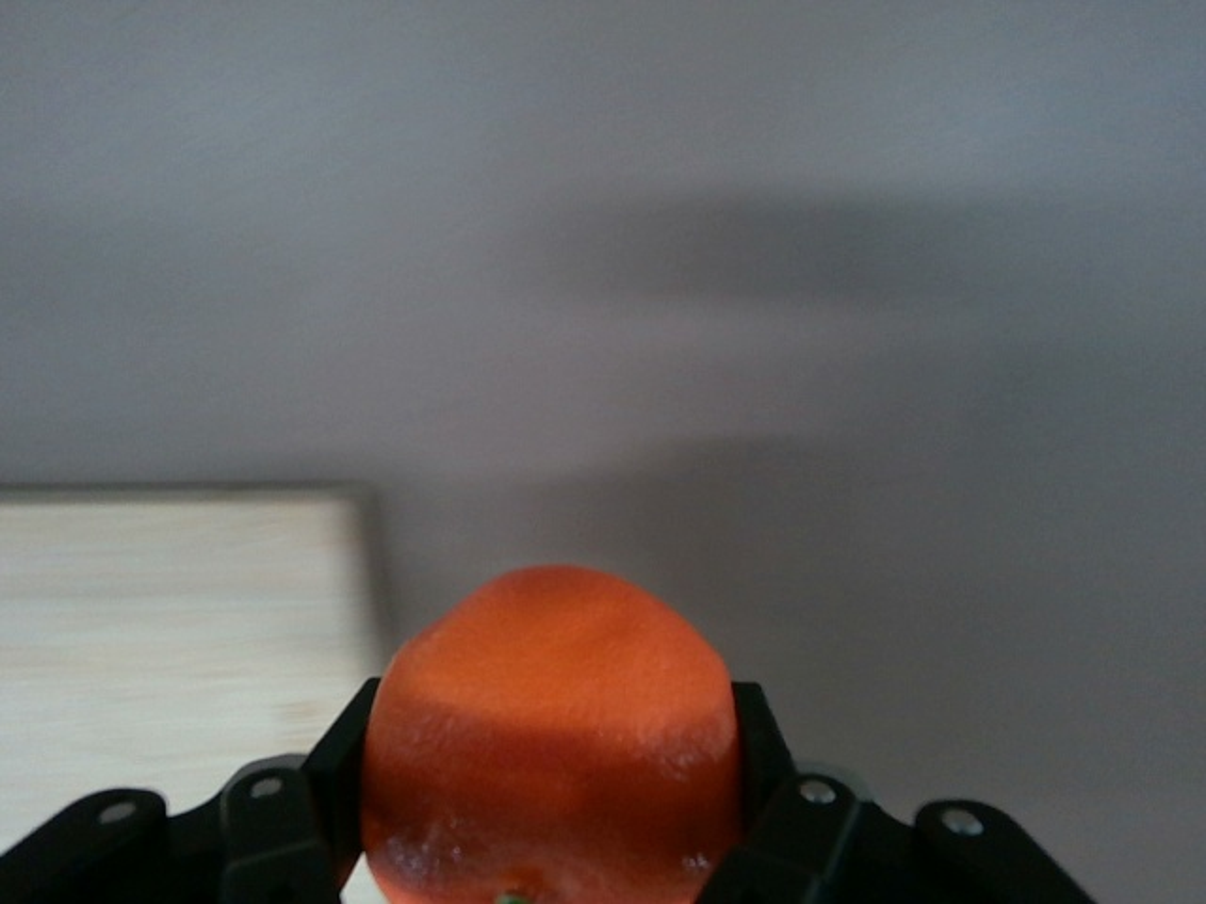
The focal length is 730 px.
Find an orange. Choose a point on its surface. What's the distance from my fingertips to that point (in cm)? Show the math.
Where the fingertips would meet: pixel (563, 736), depth ≈ 16.4 cm
Orange: pixel (551, 744), depth ≈ 12.1 cm
Forward = object depth - fingertip depth = 12.1 - 16.4 = -4.3 cm
Right of the fingertips ≈ 0.1 cm
Down from the fingertips ≈ -1.5 cm
Total distance = √(forward² + right² + down²) = √((-4.3)² + 0.1² + (-1.5)²) = 4.6 cm
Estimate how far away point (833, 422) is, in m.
0.268
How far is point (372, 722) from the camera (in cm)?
13.1
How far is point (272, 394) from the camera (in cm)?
25.3
